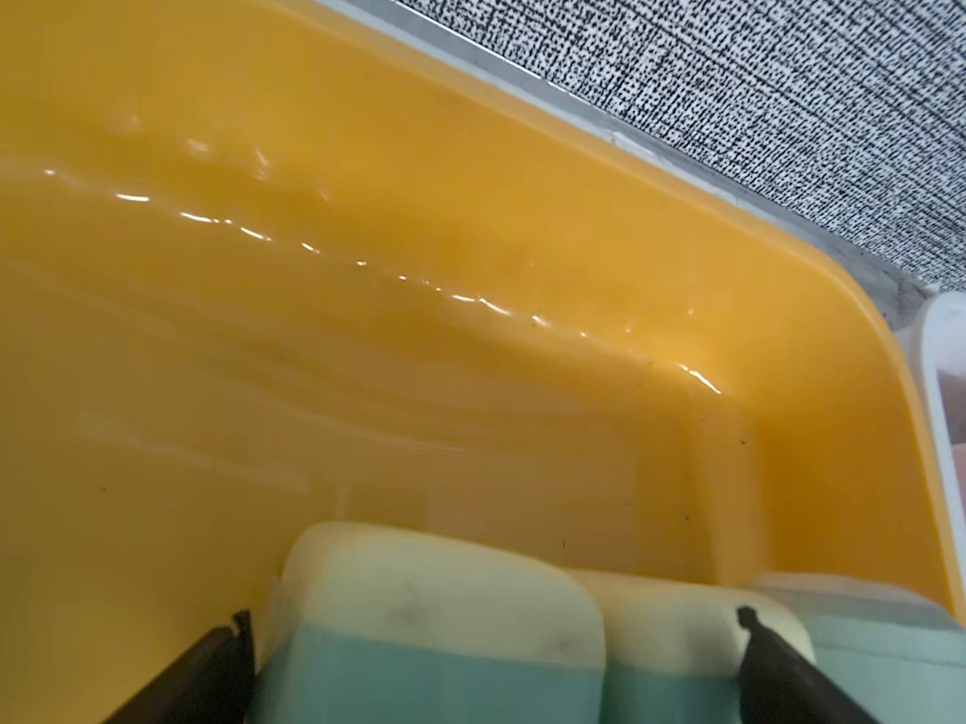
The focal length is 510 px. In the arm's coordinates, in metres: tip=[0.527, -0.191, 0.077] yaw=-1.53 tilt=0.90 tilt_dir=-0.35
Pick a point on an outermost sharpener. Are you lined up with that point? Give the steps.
Outermost sharpener: pixel (424, 688)
Spot straight below the gripper: (482, 651)
Error right in the image ≈ -0.017 m
Error up in the image ≈ -0.001 m
Image right, in the arm's axes = (cos(yaw), sin(yaw)) = (cos(-1.53), sin(-1.53)) = (0.041, -0.999)
Image up, in the arm's axes = (-sin(yaw), cos(yaw)) = (0.999, 0.041)
Move = error right × image right + error up × image up = -0.017 × (0.041, -0.999) + (-0.001) × (0.999, 0.041) = (-0.002, 0.017) m
New position = tip + move = (0.527, -0.191) + (-0.002, 0.017) = (0.525, -0.174) m
Length of the move = √((-0.002)² + 0.017²) = 0.017 m
Lined up (within 0.02 m)? 0.017 < 0.02, so yes
